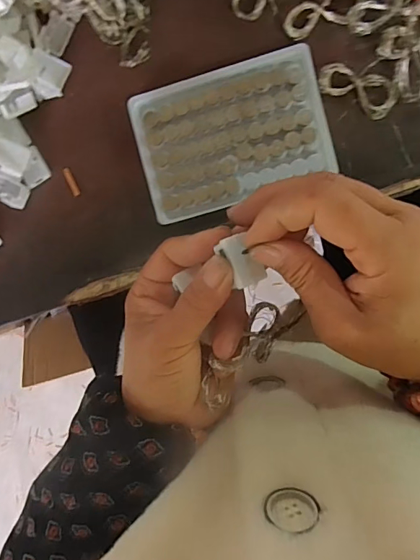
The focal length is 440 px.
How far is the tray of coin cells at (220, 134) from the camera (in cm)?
31.2
